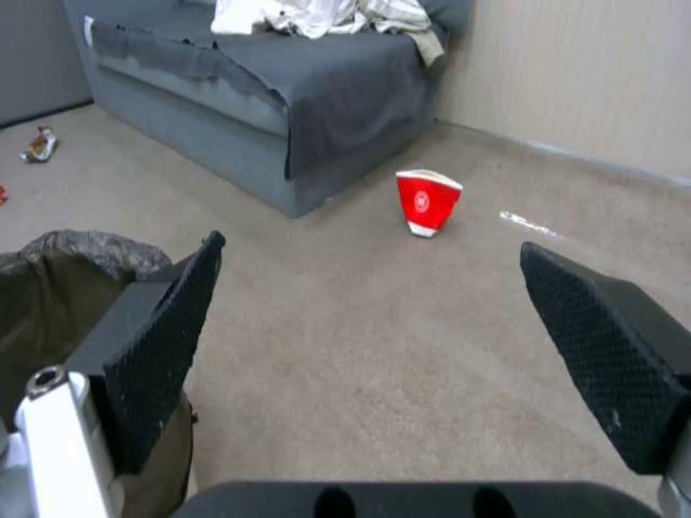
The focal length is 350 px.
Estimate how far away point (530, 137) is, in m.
1.168
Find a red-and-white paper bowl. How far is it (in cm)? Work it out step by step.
Location: (430, 195)
Edge pixels: (401, 205), (458, 200)
Span in the image = √((458 - 401)² + (205 - 200)²) = 57 px
Real span ≈ 12.9 cm
Depth = focal length × real span / span in the image = 350 × 12.9 / 57 = 79.2 cm
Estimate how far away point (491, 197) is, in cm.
95.6
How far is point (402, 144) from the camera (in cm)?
116.6
